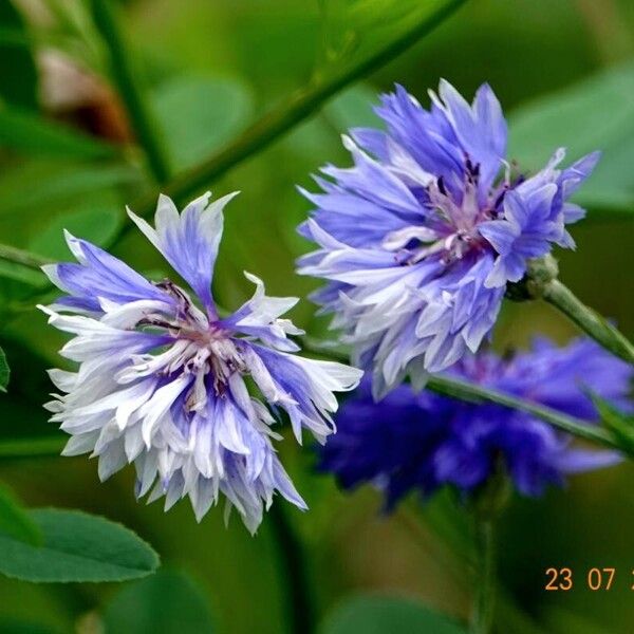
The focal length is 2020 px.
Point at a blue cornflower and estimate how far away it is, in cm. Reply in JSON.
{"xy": [183, 371], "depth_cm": 24.5}
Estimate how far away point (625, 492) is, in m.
0.47
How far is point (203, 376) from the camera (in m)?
0.24
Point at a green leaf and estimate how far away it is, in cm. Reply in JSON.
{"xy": [200, 114], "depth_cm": 40.3}
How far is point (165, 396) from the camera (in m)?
0.24
